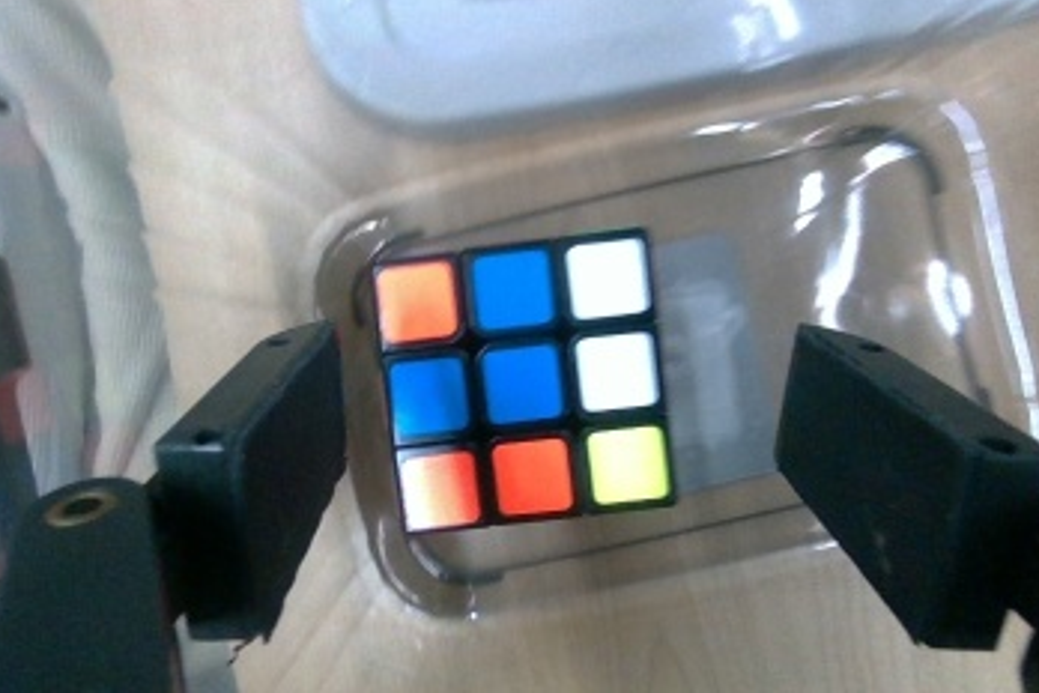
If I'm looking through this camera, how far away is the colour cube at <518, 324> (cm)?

13.1 centimeters

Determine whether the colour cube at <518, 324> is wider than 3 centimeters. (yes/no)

yes

